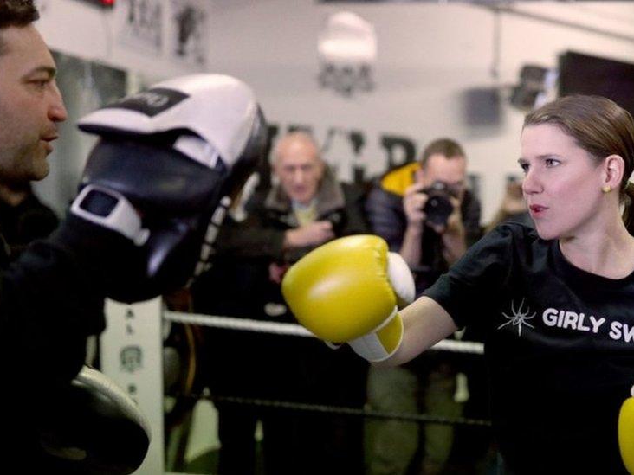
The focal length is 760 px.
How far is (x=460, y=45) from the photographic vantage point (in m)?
4.91

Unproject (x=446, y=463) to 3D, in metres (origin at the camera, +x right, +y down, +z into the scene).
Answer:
(0.46, 0.80, 2.67)

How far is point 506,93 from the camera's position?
5014mm

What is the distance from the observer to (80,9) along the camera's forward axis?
10.0ft

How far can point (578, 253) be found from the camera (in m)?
1.26

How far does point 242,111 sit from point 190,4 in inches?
146

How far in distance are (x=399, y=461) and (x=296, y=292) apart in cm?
151

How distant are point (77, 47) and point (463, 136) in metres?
2.72

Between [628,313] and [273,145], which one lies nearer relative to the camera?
[628,313]

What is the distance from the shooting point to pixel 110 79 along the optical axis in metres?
3.06

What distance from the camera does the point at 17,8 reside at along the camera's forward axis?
871mm

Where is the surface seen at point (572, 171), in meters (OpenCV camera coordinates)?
(0.41, -0.11, 1.20)

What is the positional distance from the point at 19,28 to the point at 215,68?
3.95 m

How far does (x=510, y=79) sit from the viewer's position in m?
5.02

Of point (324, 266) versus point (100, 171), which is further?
point (324, 266)

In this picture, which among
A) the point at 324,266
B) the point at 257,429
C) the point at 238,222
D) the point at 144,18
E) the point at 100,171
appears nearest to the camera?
the point at 100,171

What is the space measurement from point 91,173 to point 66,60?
2150 mm

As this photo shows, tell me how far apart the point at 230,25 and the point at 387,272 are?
12.6ft

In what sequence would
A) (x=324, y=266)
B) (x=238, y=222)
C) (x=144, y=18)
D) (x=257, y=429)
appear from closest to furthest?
1. (x=324, y=266)
2. (x=238, y=222)
3. (x=257, y=429)
4. (x=144, y=18)

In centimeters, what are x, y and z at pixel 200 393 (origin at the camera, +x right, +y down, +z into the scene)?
(-39, 52, 257)

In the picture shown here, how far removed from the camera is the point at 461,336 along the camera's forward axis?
103 inches

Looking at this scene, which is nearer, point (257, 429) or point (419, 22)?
point (257, 429)

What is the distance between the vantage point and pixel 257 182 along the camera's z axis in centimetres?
407
